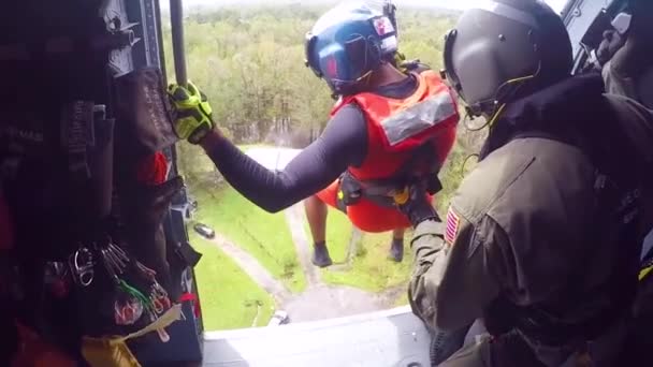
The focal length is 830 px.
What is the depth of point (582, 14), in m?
2.577
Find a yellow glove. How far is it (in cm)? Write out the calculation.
Pixel: (190, 112)
Edges: (178, 85), (199, 142)
Span in the image = √((199 - 178)² + (142 - 85)²) = 61 px
Physical span ≈ 14.8 cm
Depth = focal length · physical span / span in the image = 830 · 14.8 / 61 = 201.4 cm
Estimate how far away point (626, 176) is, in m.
1.914
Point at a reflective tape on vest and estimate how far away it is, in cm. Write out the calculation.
Pixel: (418, 118)
Edges: (386, 134), (452, 101)
Span in the image = √((452 - 386)² + (134 - 101)²) = 74 px
Physical span ≈ 20.9 cm
Depth = focal length · physical span / span in the image = 830 · 20.9 / 74 = 234.4 cm
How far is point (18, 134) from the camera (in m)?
1.581
